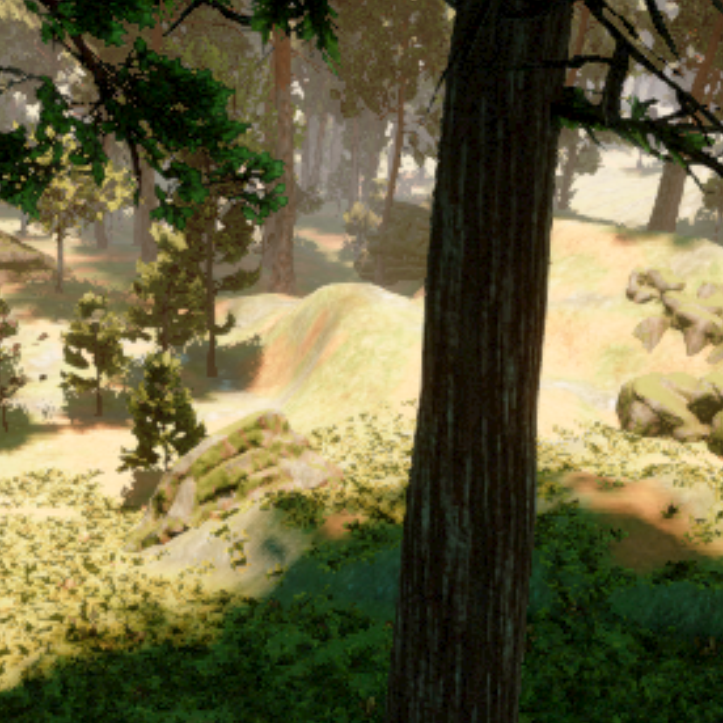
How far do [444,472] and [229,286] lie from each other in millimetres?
39299

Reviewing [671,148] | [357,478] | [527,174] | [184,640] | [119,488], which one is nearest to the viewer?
[671,148]

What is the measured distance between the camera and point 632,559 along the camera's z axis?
1872cm

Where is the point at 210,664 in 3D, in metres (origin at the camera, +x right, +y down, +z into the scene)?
(-3.23, 6.75, 18.72)

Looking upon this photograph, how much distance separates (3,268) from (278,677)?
48579 mm

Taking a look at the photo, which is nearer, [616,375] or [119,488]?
[119,488]

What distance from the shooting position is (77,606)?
2236 centimetres

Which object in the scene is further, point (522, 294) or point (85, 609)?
point (85, 609)

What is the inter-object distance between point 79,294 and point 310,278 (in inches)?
796

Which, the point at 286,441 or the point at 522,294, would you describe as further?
the point at 286,441

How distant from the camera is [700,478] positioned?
21573 millimetres

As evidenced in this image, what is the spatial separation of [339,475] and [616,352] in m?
20.7

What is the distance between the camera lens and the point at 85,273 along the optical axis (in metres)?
67.2

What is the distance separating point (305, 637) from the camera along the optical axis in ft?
62.6

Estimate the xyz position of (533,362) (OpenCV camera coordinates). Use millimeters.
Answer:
(1994, 34, 9421)

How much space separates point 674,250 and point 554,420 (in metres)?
15.4

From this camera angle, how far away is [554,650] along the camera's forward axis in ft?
54.1

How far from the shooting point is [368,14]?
60.5 meters

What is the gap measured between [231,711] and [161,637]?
4431mm

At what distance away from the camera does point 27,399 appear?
4465 cm

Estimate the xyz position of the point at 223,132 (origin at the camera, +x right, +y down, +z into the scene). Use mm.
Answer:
(-1778, -3082, 12240)

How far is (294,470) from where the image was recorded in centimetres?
2708

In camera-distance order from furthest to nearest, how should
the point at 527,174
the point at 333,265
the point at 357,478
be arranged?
the point at 333,265 → the point at 357,478 → the point at 527,174
